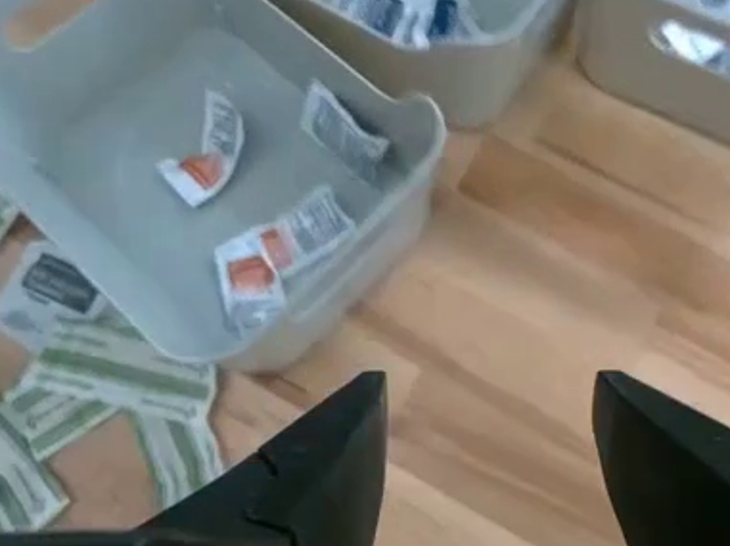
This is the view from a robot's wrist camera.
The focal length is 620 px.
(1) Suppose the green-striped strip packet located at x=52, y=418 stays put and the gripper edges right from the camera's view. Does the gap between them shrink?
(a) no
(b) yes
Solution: a
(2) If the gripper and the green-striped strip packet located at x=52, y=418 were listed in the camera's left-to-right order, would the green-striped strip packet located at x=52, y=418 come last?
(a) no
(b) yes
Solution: a
